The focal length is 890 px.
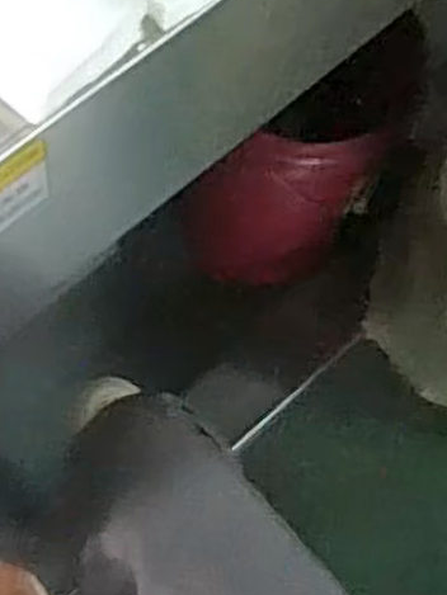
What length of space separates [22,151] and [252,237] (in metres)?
0.844

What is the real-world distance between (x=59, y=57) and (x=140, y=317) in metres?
0.841

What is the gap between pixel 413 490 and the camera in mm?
1476

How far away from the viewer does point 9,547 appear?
115.3 centimetres

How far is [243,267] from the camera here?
1270 mm

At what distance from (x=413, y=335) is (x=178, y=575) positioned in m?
0.681

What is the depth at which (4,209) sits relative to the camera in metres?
0.444

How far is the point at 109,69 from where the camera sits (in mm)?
439

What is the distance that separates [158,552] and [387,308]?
0.737 m

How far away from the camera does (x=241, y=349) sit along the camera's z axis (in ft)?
4.247

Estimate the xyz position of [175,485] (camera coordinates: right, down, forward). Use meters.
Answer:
(-0.030, 0.120, 0.560)

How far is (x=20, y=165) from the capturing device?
1.408 ft

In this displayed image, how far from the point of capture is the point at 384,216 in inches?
48.50

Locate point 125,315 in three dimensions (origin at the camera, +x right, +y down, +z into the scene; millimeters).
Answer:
(-138, 26, 1241)

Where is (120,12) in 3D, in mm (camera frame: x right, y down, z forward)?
(-48, -127, 424)

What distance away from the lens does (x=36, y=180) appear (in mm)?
448
